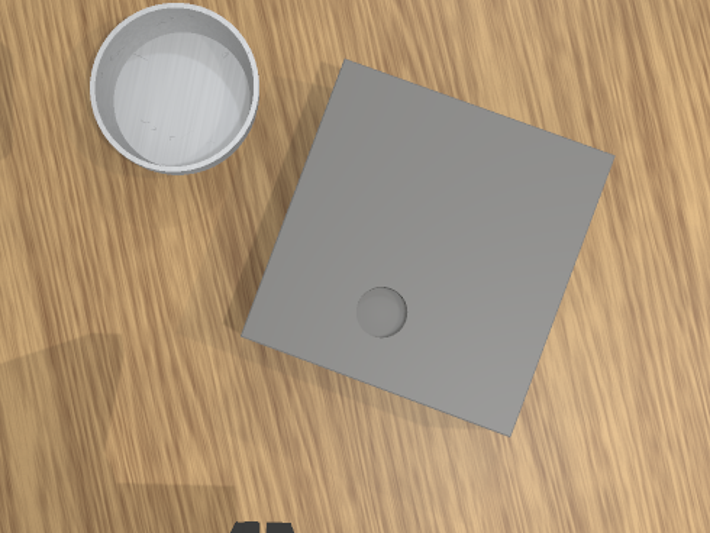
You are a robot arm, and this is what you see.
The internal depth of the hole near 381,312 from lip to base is 3 millimetres.
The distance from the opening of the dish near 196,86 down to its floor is 16 millimetres.
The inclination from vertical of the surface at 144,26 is 9°.
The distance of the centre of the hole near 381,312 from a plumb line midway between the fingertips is 53 millimetres.
